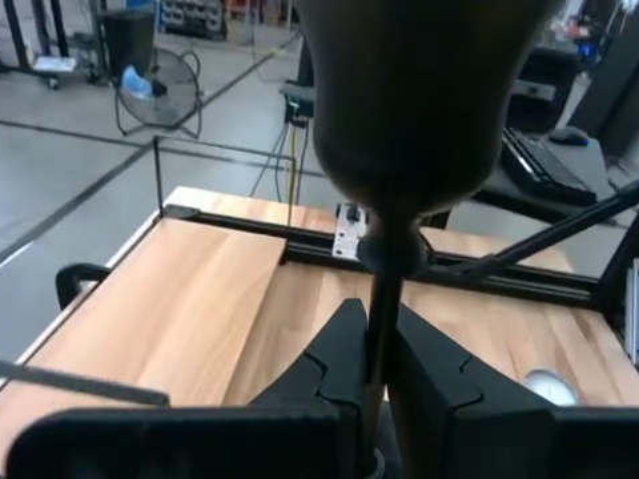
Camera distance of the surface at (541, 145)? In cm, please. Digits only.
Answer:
105.5
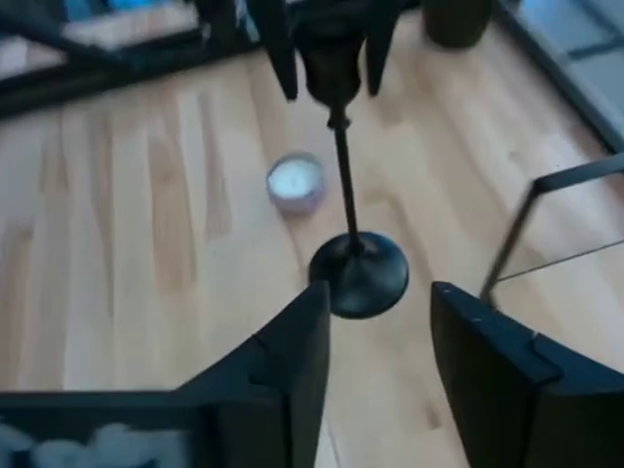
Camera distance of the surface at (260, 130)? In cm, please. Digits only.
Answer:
52.2
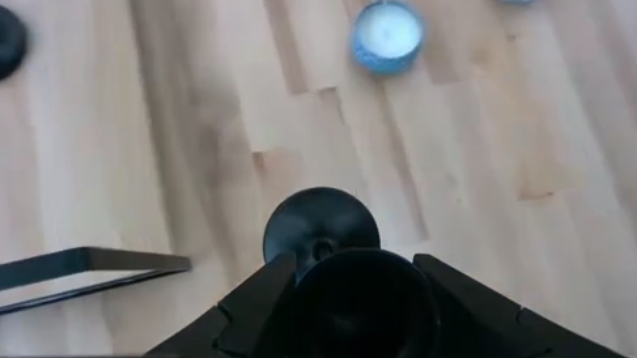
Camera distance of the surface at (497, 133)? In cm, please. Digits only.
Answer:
38.9
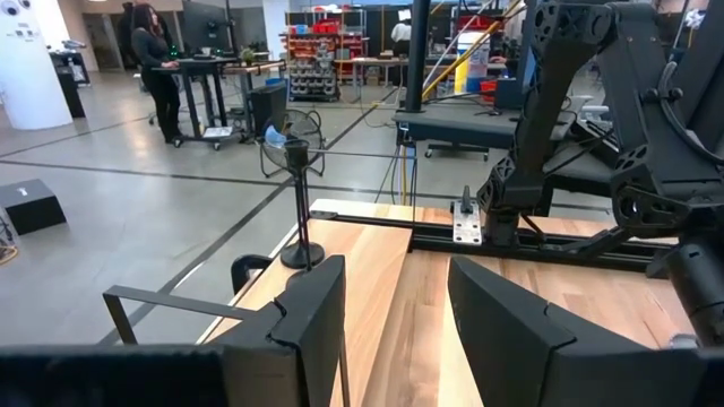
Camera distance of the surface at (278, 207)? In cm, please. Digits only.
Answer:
281.9
